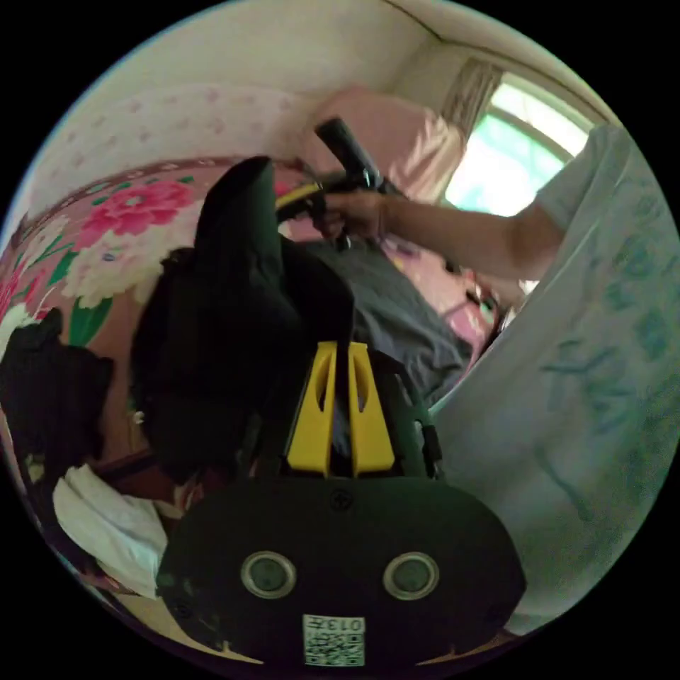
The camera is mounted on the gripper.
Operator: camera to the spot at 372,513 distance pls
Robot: 4.2 centimeters.
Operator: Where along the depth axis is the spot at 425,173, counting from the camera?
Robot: 110.2 centimeters.
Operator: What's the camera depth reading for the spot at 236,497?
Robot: 4.3 centimeters.
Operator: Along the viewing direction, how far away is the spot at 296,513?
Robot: 4.2 centimeters.
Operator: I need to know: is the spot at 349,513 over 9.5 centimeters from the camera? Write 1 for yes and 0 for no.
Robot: 0
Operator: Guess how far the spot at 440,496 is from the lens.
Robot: 4.4 centimeters.
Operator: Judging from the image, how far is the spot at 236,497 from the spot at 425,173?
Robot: 183.4 centimeters.
